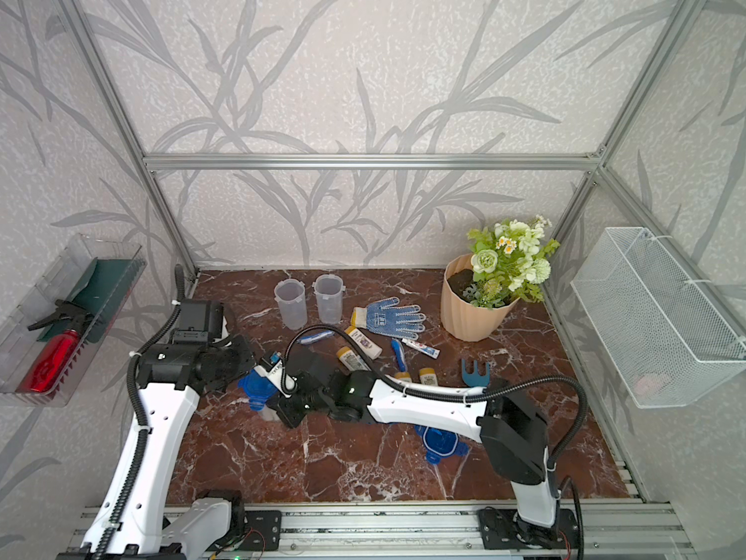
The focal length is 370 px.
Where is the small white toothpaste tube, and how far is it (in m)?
(434, 353), 1.016 m
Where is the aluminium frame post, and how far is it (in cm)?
(128, 136), 88.5 cm
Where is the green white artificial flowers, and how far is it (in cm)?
(512, 255), 85.6 cm
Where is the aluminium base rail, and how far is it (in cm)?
(334, 538), 74.9 cm
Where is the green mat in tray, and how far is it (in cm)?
(97, 299), 72.2 cm
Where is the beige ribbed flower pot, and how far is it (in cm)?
(467, 321), 95.2 cm
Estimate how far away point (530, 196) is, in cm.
107.4
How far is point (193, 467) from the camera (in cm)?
83.6
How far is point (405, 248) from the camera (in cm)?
122.4
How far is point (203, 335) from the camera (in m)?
0.543
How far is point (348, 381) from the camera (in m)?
0.631
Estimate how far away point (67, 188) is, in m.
0.737
